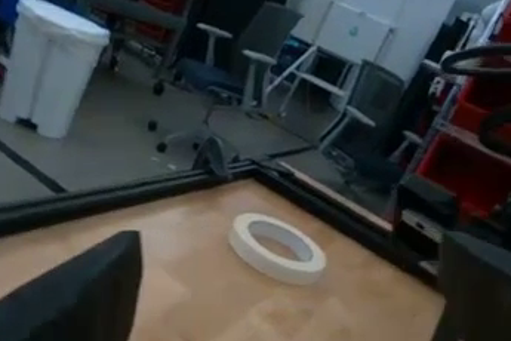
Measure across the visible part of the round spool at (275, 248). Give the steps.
Real size ~ 10.7 cm
Endpoints: (232, 227), (321, 271)
Size in the image = sqrt((321 - 232)**2 + (271 - 227)**2) = 99 px
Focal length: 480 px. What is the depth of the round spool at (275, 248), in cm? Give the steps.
Depth = focal length * real size / size in the image = 480 * 10.7 / 99 = 51.9 cm
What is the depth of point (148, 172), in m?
2.565
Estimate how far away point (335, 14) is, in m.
4.622
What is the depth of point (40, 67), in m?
2.379
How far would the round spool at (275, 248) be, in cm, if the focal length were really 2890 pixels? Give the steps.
Depth = focal length * real size / size in the image = 2890 * 10.7 / 99 = 312.4 cm
